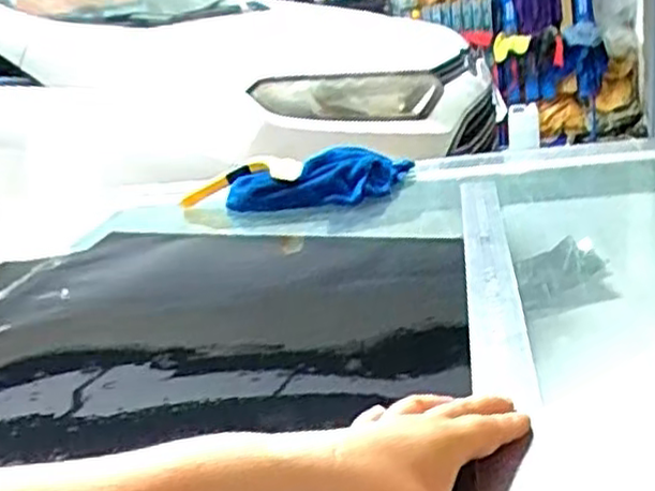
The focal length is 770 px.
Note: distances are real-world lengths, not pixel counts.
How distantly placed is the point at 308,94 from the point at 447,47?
772mm

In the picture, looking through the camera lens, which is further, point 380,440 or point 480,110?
point 480,110

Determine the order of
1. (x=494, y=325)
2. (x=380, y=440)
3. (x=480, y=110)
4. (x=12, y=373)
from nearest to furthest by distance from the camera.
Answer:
1. (x=380, y=440)
2. (x=494, y=325)
3. (x=12, y=373)
4. (x=480, y=110)

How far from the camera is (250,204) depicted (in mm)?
918

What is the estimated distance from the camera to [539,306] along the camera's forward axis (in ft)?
8.209

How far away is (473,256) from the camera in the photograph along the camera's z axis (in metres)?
0.669

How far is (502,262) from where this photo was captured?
65.0cm

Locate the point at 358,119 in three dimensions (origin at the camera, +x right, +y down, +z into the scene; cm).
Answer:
(7.5, -30.3, 186.3)

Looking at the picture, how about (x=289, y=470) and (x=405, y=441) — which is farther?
(x=405, y=441)

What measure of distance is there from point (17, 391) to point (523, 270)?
68.85 inches

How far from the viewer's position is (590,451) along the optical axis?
154.6 centimetres

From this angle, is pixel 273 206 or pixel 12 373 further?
pixel 12 373

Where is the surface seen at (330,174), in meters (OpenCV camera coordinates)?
(0.004, -0.082, 0.894)

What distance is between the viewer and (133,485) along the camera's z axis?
0.291m

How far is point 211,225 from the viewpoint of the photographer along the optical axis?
0.966m

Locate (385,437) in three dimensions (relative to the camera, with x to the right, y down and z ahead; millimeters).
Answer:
(24, 81, 324)

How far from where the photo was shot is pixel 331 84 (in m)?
1.878

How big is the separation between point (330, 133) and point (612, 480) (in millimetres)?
1032

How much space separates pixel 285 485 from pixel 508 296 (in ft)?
1.017

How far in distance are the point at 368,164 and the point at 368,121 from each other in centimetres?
98.1

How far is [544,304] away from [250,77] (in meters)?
1.262

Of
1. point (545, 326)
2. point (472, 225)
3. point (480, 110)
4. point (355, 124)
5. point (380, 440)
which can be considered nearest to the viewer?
point (380, 440)

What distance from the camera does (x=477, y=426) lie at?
0.354m
